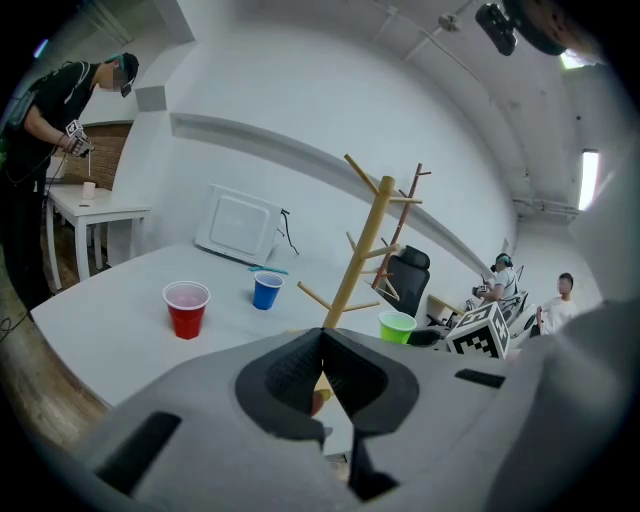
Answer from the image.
Q: How much farther off is the blue cup @ (x=265, y=291) than the red cup @ (x=186, y=308)? Use cm.
A: 17.0 cm
Q: How much farther off is the point at (x=439, y=229) than the point at (x=253, y=121)? Use cm.
A: 62.7 cm
Q: How much farther off is the point at (x=326, y=237) than the point at (x=360, y=305)? Use cm.
A: 94.8 cm
